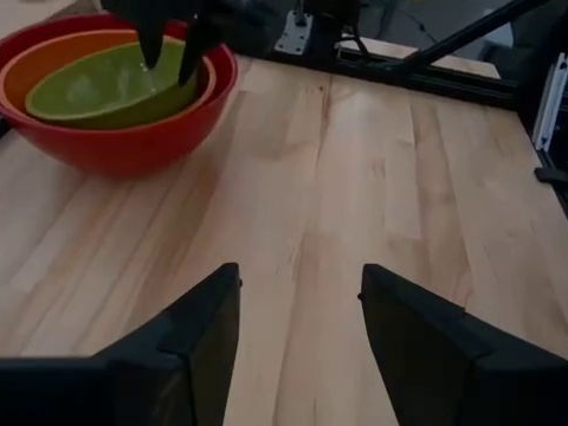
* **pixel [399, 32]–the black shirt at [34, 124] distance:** not found
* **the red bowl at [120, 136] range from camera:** 337 millimetres
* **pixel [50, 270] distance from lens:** 353 millimetres
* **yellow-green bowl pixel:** [108, 92]
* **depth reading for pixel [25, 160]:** 446 millimetres
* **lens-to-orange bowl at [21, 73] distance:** 407 millimetres
